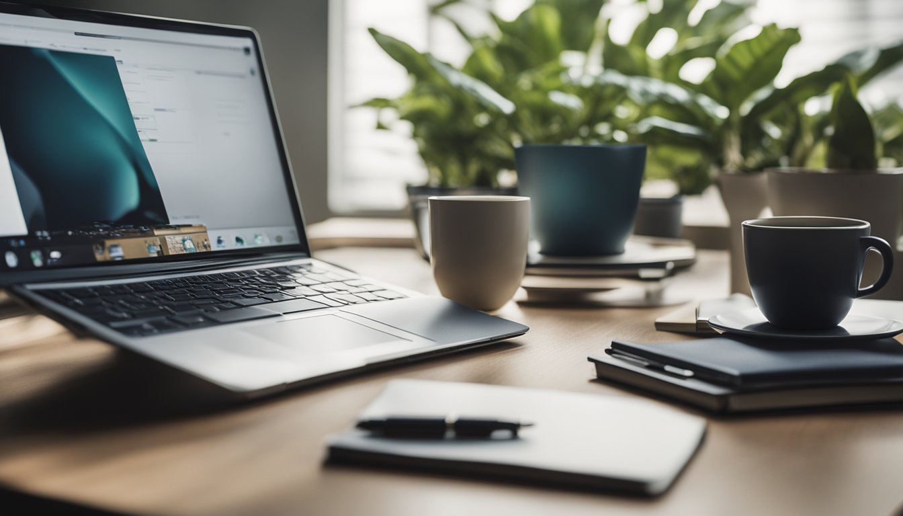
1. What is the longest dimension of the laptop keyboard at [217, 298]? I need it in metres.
About 0.286 meters.
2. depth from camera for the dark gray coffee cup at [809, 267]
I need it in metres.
About 0.858 meters.
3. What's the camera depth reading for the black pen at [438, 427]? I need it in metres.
About 0.698 meters.
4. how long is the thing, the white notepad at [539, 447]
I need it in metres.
About 0.220 meters.
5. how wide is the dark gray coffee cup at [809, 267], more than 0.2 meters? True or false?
False.
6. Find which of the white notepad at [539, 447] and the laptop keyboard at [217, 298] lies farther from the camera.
The laptop keyboard.
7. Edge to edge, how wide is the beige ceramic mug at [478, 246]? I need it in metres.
About 0.087 meters.
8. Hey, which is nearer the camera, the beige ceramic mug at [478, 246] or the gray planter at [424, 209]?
The beige ceramic mug.
